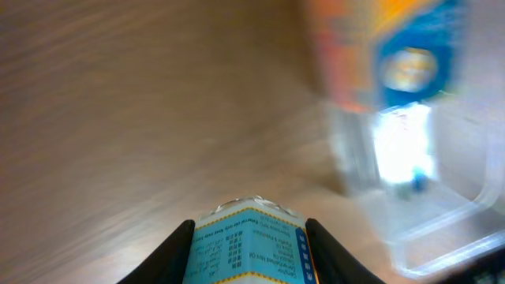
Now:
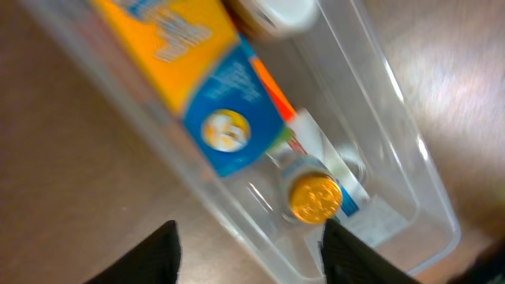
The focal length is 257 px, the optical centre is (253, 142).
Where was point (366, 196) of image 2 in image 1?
[437, 180]
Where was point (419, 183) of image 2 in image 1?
[464, 183]
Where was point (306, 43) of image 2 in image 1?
hidden
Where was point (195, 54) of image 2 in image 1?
out of view
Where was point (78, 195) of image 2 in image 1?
[169, 112]
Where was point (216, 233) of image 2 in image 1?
[287, 187]
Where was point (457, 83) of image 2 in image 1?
out of view
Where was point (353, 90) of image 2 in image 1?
hidden
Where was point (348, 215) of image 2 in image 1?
[416, 194]
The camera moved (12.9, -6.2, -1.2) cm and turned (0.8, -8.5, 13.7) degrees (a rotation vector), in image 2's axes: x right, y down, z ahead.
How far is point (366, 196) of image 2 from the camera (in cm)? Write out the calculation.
Same point in image 1: (437, 180)
Lens distortion: small
Corrected for the turn = (437, 180) rotated by (-0.8, 8.5, -13.7) degrees = (507, 133)
Parallax in x = 507 - 366 = 141 px
Pixels from centre = 507 - 253 = 254 px
Depth = (focal length · move right - pixels from centre · move ahead) / parallax = (257 · 12.9 - 254 · (-1.2)) / 141 = (3315.3 - (-304.8)) / 141 = 3620.1 / 141 = 25.7 cm
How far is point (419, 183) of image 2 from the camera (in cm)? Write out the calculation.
Same point in image 1: (464, 183)
Lens distortion: small
Corrected for the turn = (464, 183) rotated by (-0.8, 8.5, -13.7) degrees = (542, 129)
Parallax in x = 542 - 419 = 123 px
Pixels from centre = 542 - 253 = 289 px
Depth = (focal length · move right - pixels from centre · move ahead) / parallax = (257 · 12.9 - 289 · (-1.2)) / 123 = (3315.3 - (-346.8)) / 123 = 3662.1 / 123 = 29.8 cm
